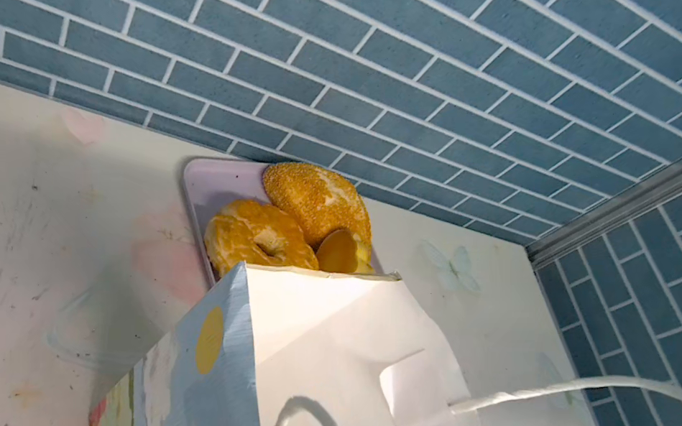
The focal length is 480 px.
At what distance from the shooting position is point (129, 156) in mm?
546

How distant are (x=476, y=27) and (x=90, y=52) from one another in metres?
0.43

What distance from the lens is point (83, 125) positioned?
528 millimetres

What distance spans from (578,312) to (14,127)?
3.125ft

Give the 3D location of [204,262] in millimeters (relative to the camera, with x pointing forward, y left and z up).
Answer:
(531, 155, -53)

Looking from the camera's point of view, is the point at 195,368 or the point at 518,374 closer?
the point at 195,368

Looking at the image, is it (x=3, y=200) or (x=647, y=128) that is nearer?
(x=3, y=200)

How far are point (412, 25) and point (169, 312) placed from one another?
392 mm

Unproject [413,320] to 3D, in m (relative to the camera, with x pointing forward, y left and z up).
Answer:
(0.250, -0.032, -0.050)

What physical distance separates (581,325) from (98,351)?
0.85m

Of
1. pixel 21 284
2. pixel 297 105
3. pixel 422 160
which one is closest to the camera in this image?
pixel 21 284

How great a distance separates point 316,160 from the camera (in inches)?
28.47

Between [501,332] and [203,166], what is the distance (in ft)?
1.71

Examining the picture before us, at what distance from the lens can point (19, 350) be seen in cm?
35.1

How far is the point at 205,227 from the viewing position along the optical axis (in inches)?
21.55

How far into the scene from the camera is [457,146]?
0.77 m

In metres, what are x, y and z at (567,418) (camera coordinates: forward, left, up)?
(0.814, -0.316, -0.287)

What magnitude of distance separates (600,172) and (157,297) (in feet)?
2.35

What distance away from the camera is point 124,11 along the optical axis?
483 millimetres

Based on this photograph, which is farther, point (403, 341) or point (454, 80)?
point (454, 80)

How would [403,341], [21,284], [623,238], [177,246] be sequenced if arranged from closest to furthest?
[403,341]
[21,284]
[177,246]
[623,238]

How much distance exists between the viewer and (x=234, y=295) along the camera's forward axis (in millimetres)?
183

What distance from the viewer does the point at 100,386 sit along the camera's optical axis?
383 millimetres
